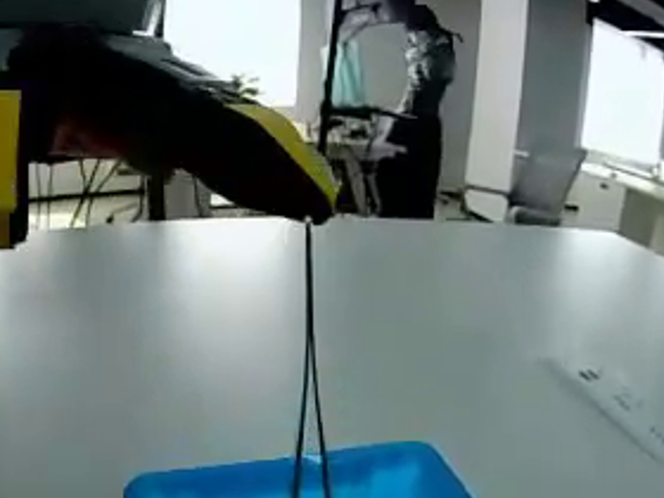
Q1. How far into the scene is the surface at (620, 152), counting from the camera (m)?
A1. Around 4.61 m.

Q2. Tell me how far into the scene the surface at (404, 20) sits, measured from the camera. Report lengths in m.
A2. Around 1.69 m.

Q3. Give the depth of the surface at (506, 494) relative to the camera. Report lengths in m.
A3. Around 0.23 m.

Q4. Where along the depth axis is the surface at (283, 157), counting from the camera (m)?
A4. Around 0.13 m.

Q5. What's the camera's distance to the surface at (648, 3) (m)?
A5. Around 3.89 m.

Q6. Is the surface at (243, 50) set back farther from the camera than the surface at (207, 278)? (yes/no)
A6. Yes.

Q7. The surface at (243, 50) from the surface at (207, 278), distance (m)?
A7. Around 4.04 m.

